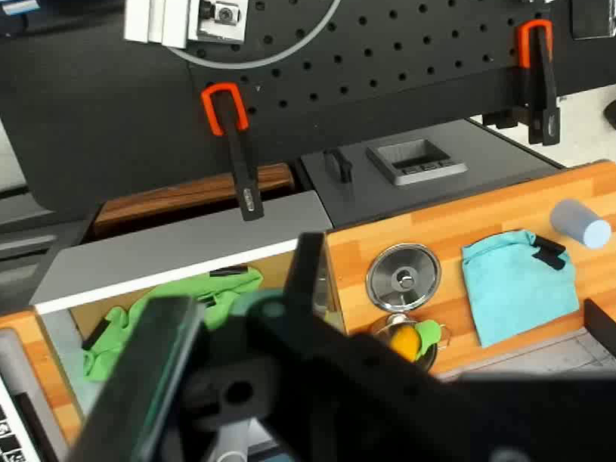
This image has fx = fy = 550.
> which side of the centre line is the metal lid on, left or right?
right
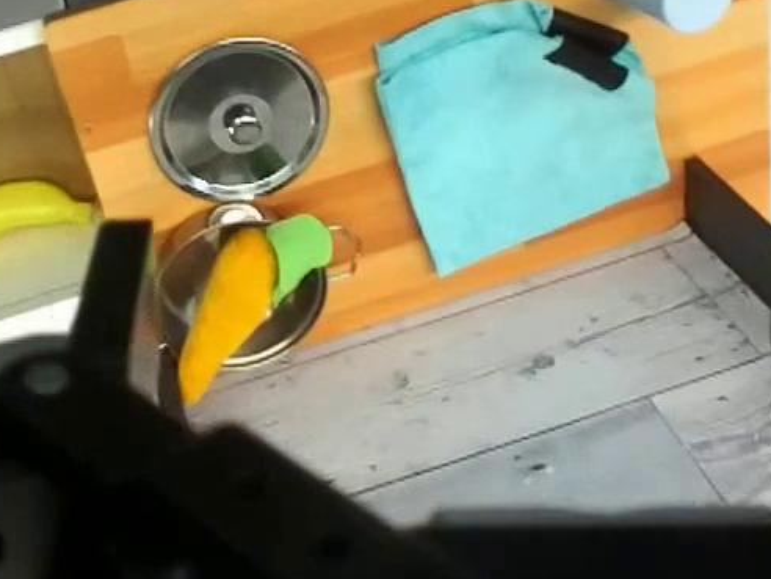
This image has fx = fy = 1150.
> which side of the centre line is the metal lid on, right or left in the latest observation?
left
